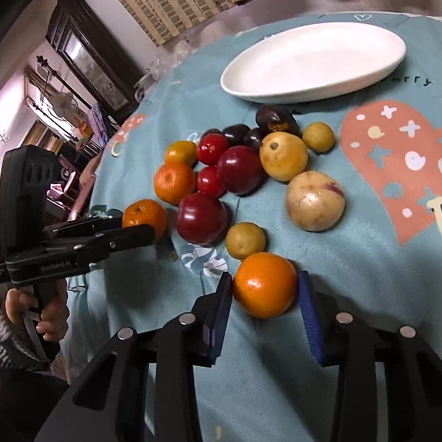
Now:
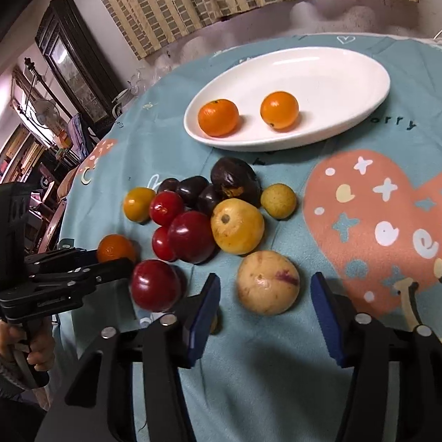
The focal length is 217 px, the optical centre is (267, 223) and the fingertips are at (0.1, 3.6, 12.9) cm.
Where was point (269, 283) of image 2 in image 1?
[319, 192]
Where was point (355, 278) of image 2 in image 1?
[392, 198]
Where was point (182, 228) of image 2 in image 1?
[232, 159]
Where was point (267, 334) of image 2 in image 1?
[316, 250]
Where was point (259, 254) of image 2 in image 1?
[307, 172]
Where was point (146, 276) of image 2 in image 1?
[193, 206]
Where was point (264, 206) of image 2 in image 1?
[306, 142]
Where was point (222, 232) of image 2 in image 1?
[272, 156]
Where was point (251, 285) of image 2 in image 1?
[302, 196]
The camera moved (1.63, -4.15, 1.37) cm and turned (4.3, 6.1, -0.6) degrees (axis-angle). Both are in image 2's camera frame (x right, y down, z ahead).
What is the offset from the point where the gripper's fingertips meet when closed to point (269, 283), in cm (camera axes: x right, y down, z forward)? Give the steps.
In image 1: (319, 192)
Lens distortion: small
With the camera's turn undone = (319, 192) rotated by (-4.3, -6.1, 0.6) degrees = (295, 209)
Parallax in y = 209 - 283 = -74 px
Pixels from centre = 209 - 223 = -14 px
Depth = (focal length · move down - pixels from centre · move ahead) / parallax = (217 · (-4.15) - (-14) · 1.37) / (-74) = (-900.55 - (-19.18)) / (-74) = -881.37 / (-74) = 11.9 cm
Right of the camera = (x - centre x) · depth / focal length = (269 - 267) · 11.9 / 217 = 0.1 cm
Down from the camera = (y - centre y) · depth / focal length = (283 - 223) · 11.9 / 217 = 3.3 cm
From the fingertips = (right, down, depth) - fingertips = (0.1, 3.3, 11.9) - (0.1, 3.6, 12.9) = (0.0, -0.3, -1.0) cm
Is that point where the fingertips would close? yes
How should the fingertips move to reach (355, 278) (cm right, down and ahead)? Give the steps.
In image 1: (392, 198)
Lens distortion: too large to triangulate
Estimated depth ≈ 12.4 cm
Right of the camera ≈ 5.5 cm
Down from the camera ≈ 3.4 cm
From the fingertips = (right, down, depth) - fingertips = (5.5, 3.4, 12.4) - (0.1, 3.6, 12.9) = (5.4, -0.2, -0.5) cm
Is that point where the fingertips would close? no
